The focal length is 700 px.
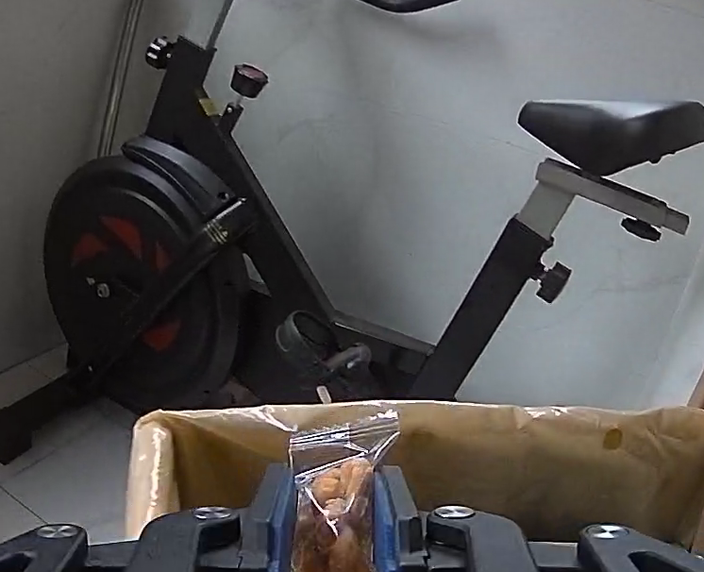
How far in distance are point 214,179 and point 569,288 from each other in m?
0.609

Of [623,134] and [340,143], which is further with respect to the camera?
[340,143]

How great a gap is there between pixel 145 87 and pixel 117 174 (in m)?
0.351

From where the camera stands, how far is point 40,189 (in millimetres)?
1325

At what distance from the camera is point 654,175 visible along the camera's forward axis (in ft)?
3.408

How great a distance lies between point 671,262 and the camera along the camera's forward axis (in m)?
1.067

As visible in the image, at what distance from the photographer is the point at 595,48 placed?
103.3 centimetres

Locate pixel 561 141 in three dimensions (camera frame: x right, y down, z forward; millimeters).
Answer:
(250, -174, 807)

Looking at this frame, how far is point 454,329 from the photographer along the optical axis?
958 mm

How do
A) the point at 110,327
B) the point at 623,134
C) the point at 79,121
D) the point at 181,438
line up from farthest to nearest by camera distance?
the point at 79,121 > the point at 110,327 > the point at 623,134 > the point at 181,438

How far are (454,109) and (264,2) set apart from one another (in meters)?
0.428

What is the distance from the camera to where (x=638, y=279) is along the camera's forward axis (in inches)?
43.29

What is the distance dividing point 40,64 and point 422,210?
0.772m

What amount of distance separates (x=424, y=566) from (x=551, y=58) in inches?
43.09

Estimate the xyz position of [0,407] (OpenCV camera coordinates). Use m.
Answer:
(-0.712, 0.241, 1.294)

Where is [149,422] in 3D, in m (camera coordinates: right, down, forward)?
(-0.072, 0.048, 0.242)

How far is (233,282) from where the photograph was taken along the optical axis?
1110 mm

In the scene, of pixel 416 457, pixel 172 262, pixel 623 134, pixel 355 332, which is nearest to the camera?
pixel 416 457

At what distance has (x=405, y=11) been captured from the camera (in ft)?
3.587

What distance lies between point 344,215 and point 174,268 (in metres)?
0.356

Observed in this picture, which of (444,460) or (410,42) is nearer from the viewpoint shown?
(444,460)

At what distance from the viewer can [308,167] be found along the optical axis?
132.4 centimetres

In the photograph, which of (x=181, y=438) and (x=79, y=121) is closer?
(x=181, y=438)
